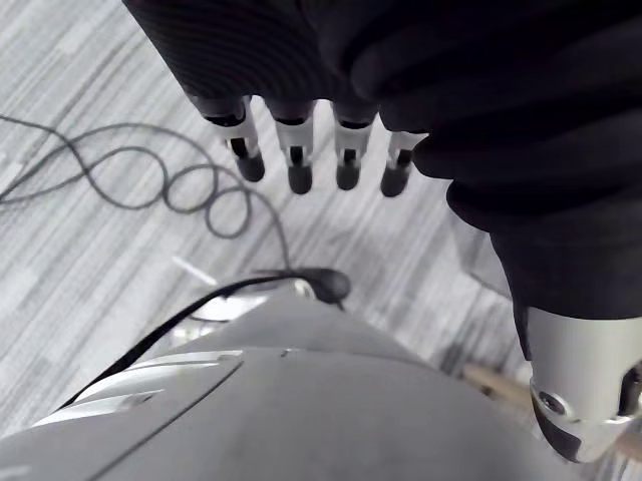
Camera-to-spot at pixel (579, 408) range? I need it in centimetres. Answer in a sentence.
The estimated depth of the spot at pixel (579, 408) from the camera is 9.0 centimetres.
What is the depth value of the spot at pixel (46, 196)? I need it in centimetres. Answer in a sentence.
The spot at pixel (46, 196) appears at a camera distance of 56.9 centimetres.
what is the distance from camera to the spot at pixel (299, 397) minus the distance to the spot at pixel (455, 89)
I need it in centimetres. Answer in a sentence.
The offset in depth of the spot at pixel (299, 397) relative to the spot at pixel (455, 89) is 6.7 centimetres.
Of the spot at pixel (308, 394) and the spot at pixel (478, 255), which has the smaller depth? Answer in a sentence.
Checking the spot at pixel (308, 394) against the spot at pixel (478, 255), the one with less depth is the spot at pixel (308, 394).
Kindly provide the distance between the spot at pixel (308, 394) and the spot at pixel (478, 255). I need it in centimetres. Answer in a sentence.
The vector from the spot at pixel (308, 394) to the spot at pixel (478, 255) has a length of 55.2 centimetres.
How far is the spot at pixel (347, 215) from me, looking through this camera? I need it in centimetres. Answer in a sentence.
Looking through the camera, the spot at pixel (347, 215) is about 60.9 centimetres away.
what is distance between the spot at pixel (46, 196) and the spot at pixel (455, 89)
I need it in centimetres. Answer in a sentence.
The straight-line distance between the spot at pixel (46, 196) and the spot at pixel (455, 89) is 75.8 centimetres.
